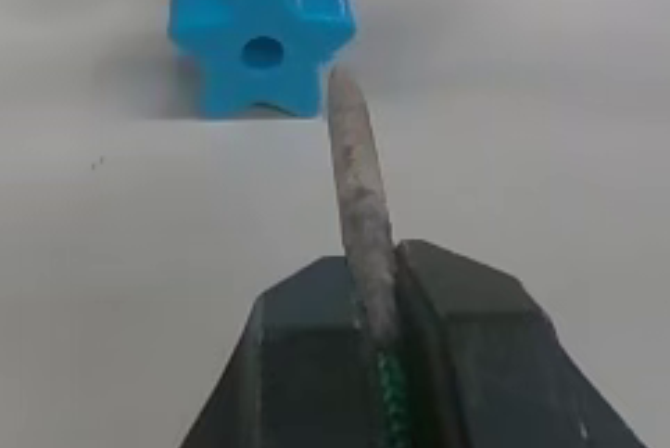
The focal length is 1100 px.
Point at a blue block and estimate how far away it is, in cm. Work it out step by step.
Location: (254, 26)
Endpoints: (170, 8), (351, 8)
Size in the image = 351 - 170 = 181 px
True size ≈ 3.2 cm
Depth = focal length · true size / size in the image = 1100 · 3.2 / 181 = 19.4 cm
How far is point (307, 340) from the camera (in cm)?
7.8
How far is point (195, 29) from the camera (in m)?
0.194
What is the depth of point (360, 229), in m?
0.101
